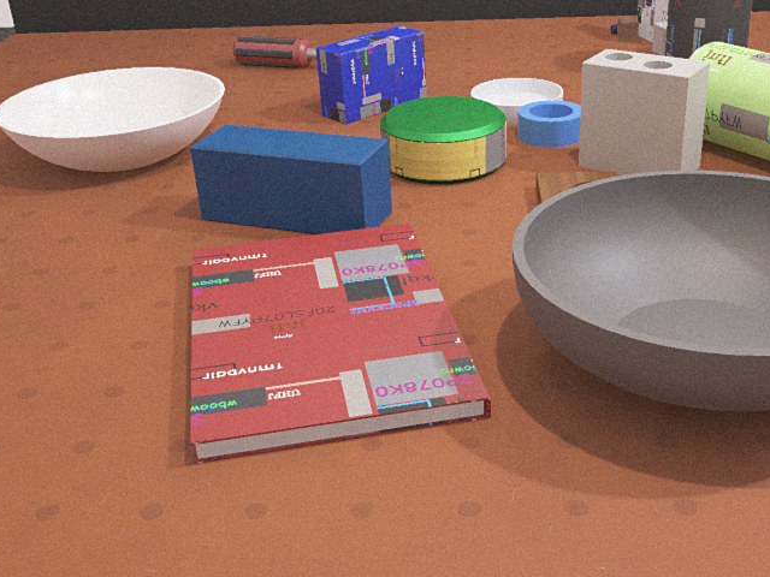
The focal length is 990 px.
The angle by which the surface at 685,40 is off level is 90 deg.
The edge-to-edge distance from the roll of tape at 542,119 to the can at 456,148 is 24 mm.
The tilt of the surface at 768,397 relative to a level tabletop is 65 deg.
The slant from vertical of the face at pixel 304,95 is 90 deg.
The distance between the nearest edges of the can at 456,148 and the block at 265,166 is 46 mm.
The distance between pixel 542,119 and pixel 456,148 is 93 mm.
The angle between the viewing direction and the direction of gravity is 61 deg.
